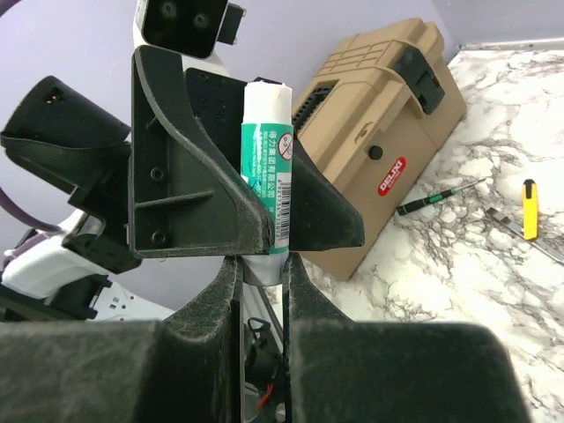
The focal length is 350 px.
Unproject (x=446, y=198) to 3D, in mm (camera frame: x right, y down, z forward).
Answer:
(273, -26, 580)

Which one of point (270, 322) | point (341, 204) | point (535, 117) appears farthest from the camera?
point (270, 322)

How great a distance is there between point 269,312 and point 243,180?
2.162ft

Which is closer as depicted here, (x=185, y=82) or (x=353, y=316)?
(x=185, y=82)

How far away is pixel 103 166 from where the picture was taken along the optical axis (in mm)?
234

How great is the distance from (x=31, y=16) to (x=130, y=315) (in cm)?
50.6

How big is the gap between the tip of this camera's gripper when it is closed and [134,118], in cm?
9.1

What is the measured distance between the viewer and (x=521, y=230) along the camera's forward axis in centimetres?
45.6

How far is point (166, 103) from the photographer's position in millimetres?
149

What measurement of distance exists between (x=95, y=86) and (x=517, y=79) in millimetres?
759

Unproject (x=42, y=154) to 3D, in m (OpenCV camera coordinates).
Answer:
(-0.155, -0.038, 0.218)

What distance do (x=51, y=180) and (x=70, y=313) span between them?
27.4 centimetres

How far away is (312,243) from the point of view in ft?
0.514

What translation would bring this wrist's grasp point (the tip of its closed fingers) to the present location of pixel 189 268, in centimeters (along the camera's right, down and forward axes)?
(-22.7, 11.3, 69.2)

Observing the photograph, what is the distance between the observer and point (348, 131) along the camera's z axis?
1.768ft

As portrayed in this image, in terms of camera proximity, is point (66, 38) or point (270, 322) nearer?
point (66, 38)

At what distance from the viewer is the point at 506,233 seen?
1.561 feet

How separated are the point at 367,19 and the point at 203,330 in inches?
32.40

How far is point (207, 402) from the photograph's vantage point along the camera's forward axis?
6.0cm

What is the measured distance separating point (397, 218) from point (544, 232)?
0.233 m

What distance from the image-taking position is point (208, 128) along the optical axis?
0.186 metres

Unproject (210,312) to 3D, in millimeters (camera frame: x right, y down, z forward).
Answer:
(-18, 24, 84)

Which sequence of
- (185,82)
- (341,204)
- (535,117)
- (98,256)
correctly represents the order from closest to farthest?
(341,204)
(185,82)
(98,256)
(535,117)

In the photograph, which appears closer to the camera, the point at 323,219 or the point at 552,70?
the point at 323,219

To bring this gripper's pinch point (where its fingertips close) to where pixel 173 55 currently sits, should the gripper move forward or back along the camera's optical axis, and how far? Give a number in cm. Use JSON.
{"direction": "forward", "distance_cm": 1.9}

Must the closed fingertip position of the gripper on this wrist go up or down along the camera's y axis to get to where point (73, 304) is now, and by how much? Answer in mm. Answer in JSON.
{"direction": "down", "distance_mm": 100}

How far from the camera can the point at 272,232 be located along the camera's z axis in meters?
0.120
